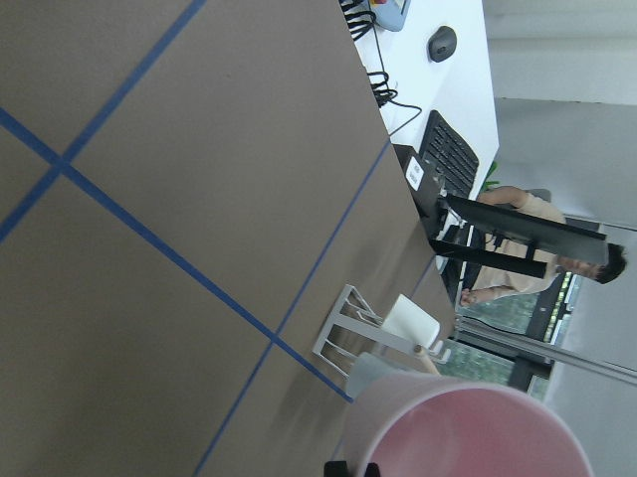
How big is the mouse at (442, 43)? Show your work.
Actual size: about 8.7 cm
Endpoints: (429, 57), (454, 32)
Size in pixels = sqrt((454 - 429)^2 + (57 - 32)^2) = 35 px
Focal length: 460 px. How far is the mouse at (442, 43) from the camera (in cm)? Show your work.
Depth = focal length * actual size / size in pixels = 460 * 8.7 / 35 = 114.3 cm
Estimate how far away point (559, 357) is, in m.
1.231
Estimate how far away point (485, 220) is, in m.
1.058
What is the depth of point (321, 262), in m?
0.730
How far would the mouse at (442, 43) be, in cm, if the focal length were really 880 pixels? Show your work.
Depth = focal length * actual size / size in pixels = 880 * 8.7 / 35 = 218.7 cm
